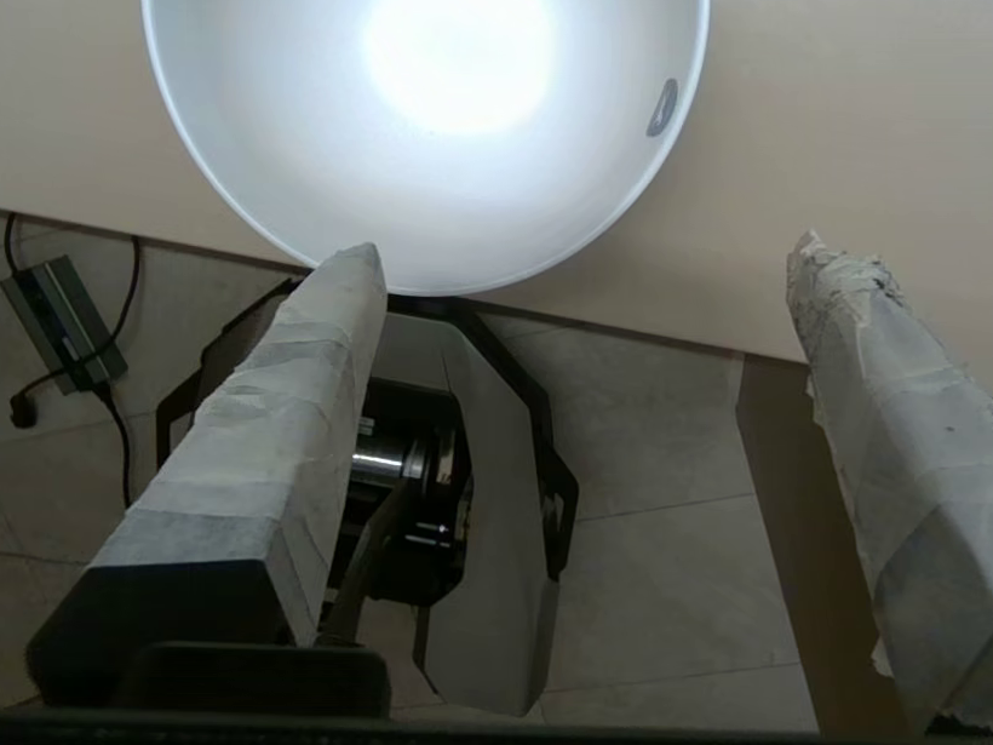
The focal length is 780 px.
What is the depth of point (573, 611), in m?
1.35
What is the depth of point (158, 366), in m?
1.34
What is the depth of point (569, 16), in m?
0.19
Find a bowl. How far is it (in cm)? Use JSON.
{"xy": [426, 34], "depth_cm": 19.6}
